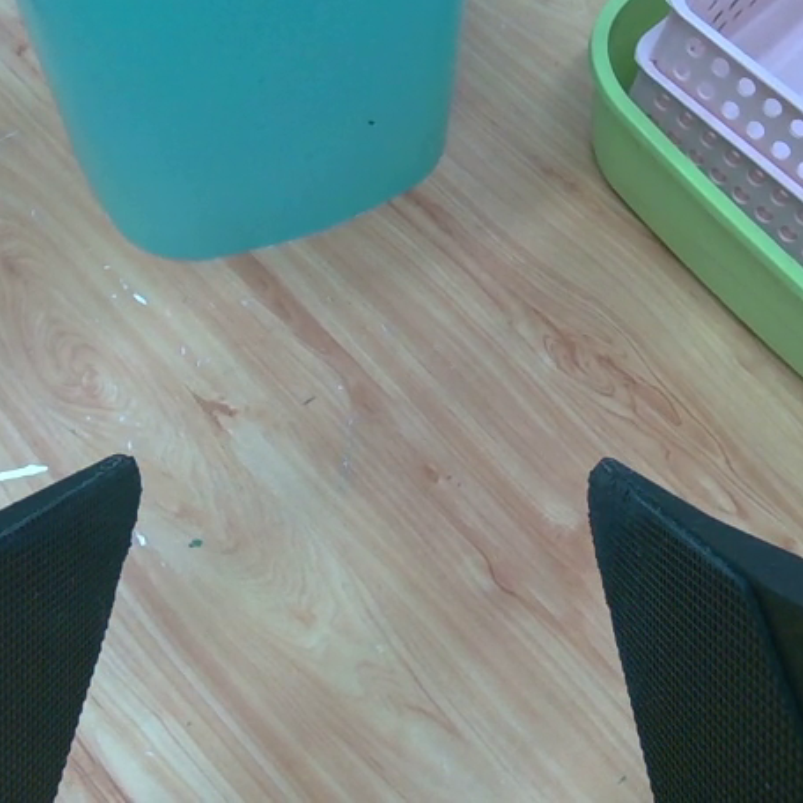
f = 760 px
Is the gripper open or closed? The gripper is open.
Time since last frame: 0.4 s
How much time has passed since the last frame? 0.4 s have passed since the last frame.
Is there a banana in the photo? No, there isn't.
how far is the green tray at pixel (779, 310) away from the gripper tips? approx. 30.0 centimeters
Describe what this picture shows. Two dark textured gripper fingers are above a wood-grain surface, with a teal container at the top left and a green tub holding pale perforated baskets at the top right.
